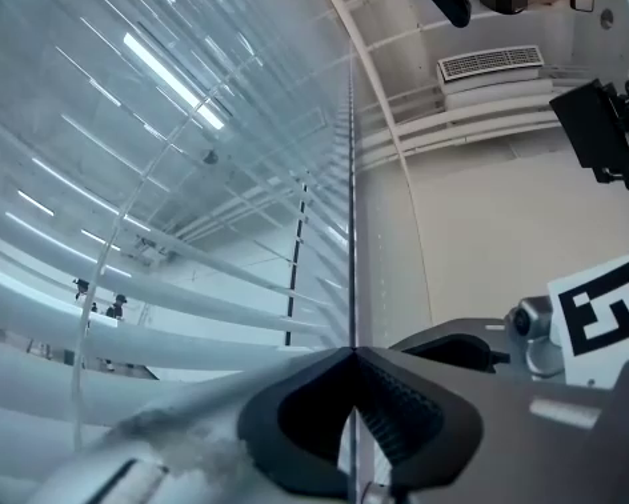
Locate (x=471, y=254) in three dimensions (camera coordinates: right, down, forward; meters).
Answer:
(1.287, 0.029, 1.365)

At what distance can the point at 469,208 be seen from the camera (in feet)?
4.84

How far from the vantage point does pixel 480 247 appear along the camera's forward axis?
1337 mm

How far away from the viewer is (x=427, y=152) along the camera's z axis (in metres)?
1.90

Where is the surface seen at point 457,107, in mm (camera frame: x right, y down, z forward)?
(1230, -1294, 1251)

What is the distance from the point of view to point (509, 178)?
1.32 meters

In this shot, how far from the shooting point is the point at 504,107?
106.2cm

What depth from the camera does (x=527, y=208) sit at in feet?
3.86

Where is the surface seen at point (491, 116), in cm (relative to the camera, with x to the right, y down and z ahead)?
(160.5, -127.3, 120.4)

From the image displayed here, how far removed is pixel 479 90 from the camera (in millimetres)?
1087

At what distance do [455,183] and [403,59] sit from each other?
54.27 inches

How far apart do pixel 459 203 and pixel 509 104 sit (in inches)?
43.12

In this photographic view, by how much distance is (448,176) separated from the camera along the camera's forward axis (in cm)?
167.6

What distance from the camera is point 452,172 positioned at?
5.467 feet
